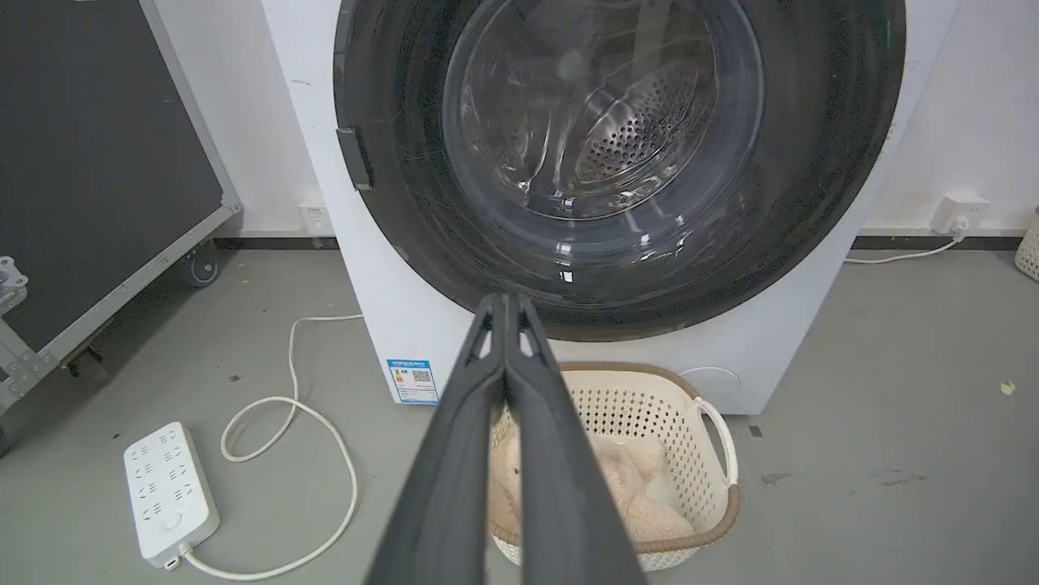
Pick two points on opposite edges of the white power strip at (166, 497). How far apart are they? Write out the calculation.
Actual size ~ 11.2 cm
Endpoints: (132, 509), (207, 484)
Apparent size = sqrt((207 - 132)**2 + (509 - 484)**2) = 79 px
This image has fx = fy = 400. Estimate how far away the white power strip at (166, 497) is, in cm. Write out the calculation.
Distance from the camera = focal length * actual size / apparent size = 400 * 11.2 / 79 = 56.7 cm
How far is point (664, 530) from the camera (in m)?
0.442
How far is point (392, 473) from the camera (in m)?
0.620
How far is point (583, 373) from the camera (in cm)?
57.7
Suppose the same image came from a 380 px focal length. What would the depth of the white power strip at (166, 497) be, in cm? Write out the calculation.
Distance from the camera = focal length * actual size / apparent size = 380 * 11.2 / 79 = 53.9 cm
